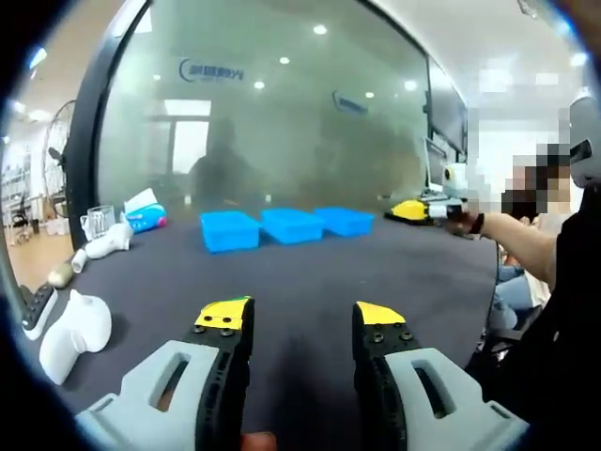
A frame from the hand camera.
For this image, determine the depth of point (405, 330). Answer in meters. 0.074
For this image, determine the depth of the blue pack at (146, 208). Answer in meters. 0.424
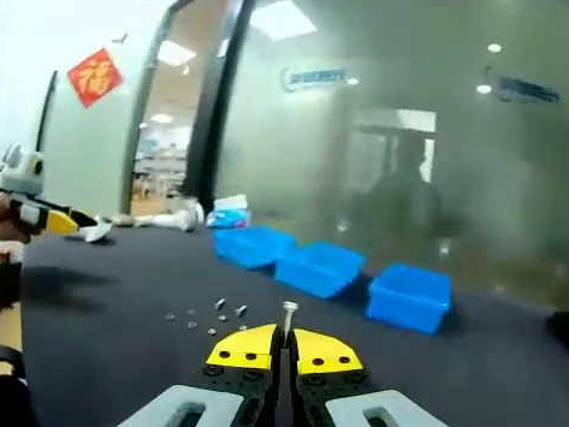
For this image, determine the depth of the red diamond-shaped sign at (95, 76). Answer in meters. 1.193
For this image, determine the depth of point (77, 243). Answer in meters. 0.410
